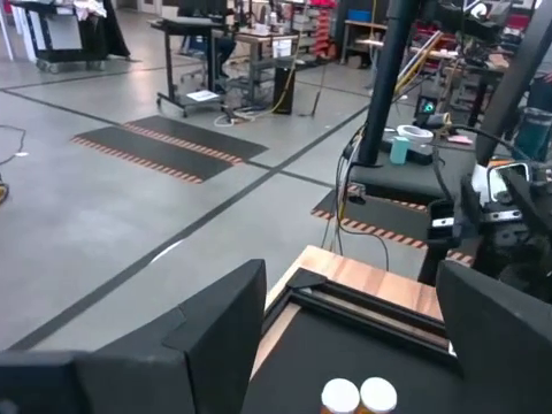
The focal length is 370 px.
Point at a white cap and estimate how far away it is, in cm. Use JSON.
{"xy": [378, 395], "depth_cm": 45.9}
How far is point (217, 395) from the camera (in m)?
0.070
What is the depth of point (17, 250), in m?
1.911
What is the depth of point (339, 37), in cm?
565.3
